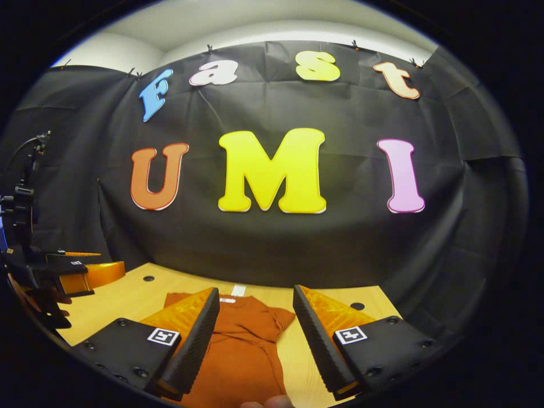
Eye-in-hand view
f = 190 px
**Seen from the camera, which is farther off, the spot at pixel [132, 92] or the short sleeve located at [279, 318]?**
The spot at pixel [132, 92]

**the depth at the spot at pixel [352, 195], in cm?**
~56.3 centimetres

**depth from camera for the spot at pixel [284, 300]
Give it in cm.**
~57.7 centimetres

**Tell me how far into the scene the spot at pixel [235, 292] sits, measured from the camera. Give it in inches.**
~24.7 inches

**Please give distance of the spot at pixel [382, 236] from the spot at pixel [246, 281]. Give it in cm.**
~56.7 centimetres

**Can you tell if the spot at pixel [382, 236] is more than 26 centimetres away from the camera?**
Yep

